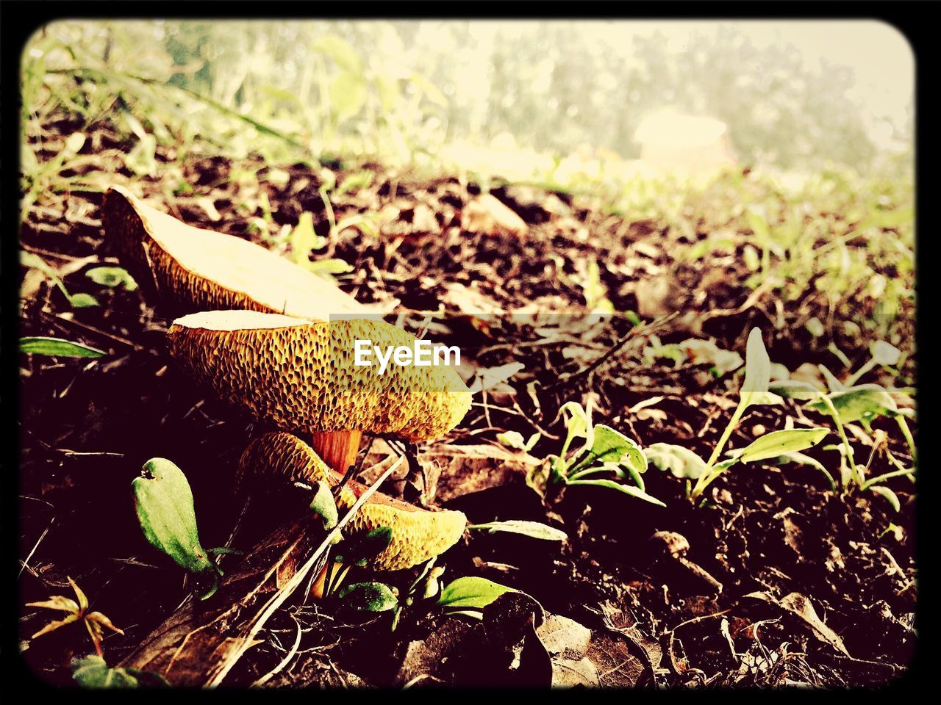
The image puts the dry stick at (295, 581) at a depth of 6.6 inches.
